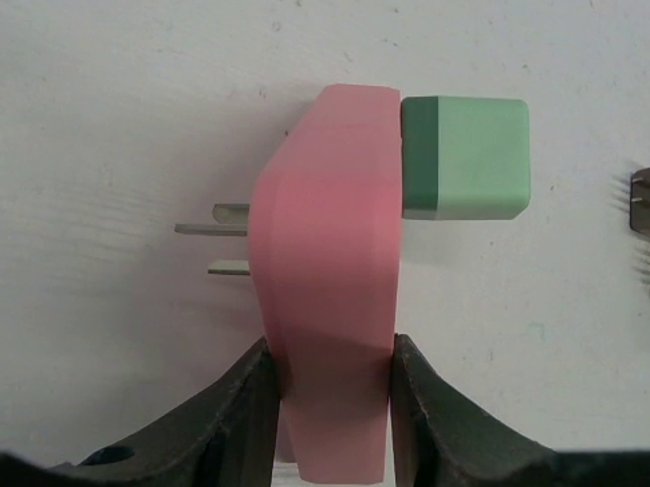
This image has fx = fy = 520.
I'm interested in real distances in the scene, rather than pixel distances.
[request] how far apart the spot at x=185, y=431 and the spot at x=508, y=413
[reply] 213 millimeters
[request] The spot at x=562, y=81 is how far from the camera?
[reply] 304 millimeters
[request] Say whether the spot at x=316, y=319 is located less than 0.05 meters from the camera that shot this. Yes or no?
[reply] No
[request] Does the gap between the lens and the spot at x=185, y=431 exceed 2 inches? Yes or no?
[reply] Yes
